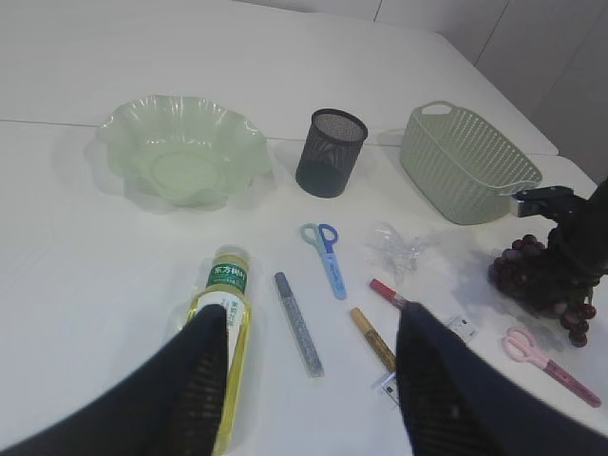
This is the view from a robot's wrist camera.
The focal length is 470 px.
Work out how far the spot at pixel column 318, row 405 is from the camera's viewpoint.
Roughly 18.0 inches from the viewpoint.

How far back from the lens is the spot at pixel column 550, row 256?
Approximately 22.1 inches.

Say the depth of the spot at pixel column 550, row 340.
It's roughly 23.6 inches from the lens.

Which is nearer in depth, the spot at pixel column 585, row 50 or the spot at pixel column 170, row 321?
Looks like the spot at pixel column 170, row 321.

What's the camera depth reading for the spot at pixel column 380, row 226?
The spot at pixel column 380, row 226 sits about 26.4 inches away.

